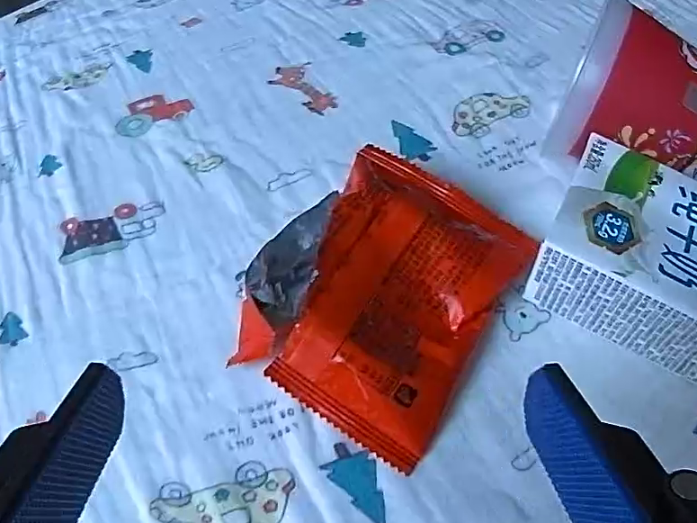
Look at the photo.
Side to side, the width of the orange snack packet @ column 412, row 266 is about 6.4 cm.
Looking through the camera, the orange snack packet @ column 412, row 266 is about 20.6 cm away.
